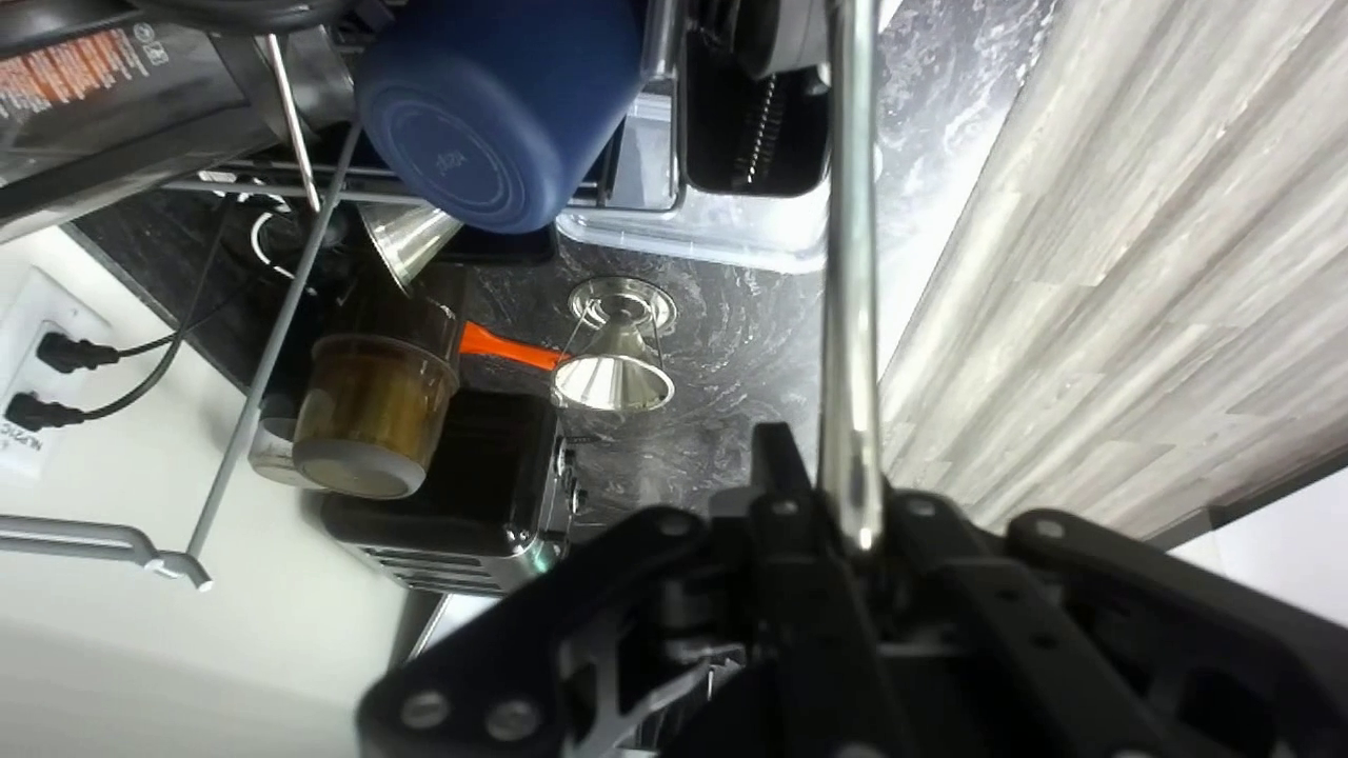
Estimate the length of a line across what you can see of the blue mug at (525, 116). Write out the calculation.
Actual size ≈ 9.8 cm
Opposite edges: (360, 116), (622, 116)
Size in the image = 622 − 360 = 262 px
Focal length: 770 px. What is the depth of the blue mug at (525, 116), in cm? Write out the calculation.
Depth = focal length × actual size ÷ size in the image = 770 × 9.8 ÷ 262 = 28.8 cm
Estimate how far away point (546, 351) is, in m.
0.81
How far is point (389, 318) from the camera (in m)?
0.60
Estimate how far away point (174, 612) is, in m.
0.69
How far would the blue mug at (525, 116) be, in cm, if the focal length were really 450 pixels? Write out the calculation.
Depth = focal length × actual size ÷ size in the image = 450 × 9.8 ÷ 262 = 16.8 cm
